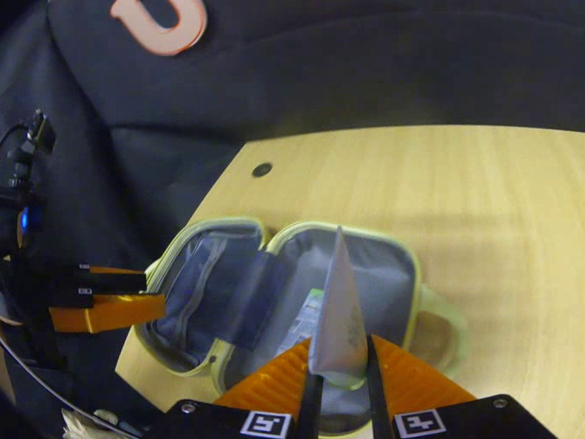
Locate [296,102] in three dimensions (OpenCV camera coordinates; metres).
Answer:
(0.001, -0.290, 0.557)

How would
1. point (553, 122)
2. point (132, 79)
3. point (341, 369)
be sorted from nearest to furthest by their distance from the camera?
point (341, 369)
point (553, 122)
point (132, 79)

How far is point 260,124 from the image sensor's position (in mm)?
653

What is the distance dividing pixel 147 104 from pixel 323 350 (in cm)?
80.0

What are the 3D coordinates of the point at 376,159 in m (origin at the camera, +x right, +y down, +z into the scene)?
(0.166, -0.138, 0.526)

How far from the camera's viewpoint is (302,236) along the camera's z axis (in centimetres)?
40.0

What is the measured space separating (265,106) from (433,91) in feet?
1.201

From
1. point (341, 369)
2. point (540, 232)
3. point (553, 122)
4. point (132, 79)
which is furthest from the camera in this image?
point (132, 79)

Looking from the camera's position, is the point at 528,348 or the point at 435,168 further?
the point at 435,168

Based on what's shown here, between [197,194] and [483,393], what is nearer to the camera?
[483,393]

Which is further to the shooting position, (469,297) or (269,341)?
(269,341)

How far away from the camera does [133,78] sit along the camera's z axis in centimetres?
53.9

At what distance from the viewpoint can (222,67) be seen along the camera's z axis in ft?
1.614

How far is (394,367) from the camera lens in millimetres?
99

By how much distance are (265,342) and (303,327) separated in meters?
0.063

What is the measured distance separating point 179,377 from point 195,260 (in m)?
0.236

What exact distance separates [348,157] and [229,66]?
0.344m

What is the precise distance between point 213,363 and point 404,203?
0.394m

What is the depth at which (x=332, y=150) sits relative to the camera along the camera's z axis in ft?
1.974

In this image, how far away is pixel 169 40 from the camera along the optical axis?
16.73 inches

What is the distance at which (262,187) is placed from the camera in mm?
617

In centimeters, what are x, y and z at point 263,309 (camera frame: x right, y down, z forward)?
(-4.2, 13.9, 36.0)

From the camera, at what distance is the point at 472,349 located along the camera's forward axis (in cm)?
24.7
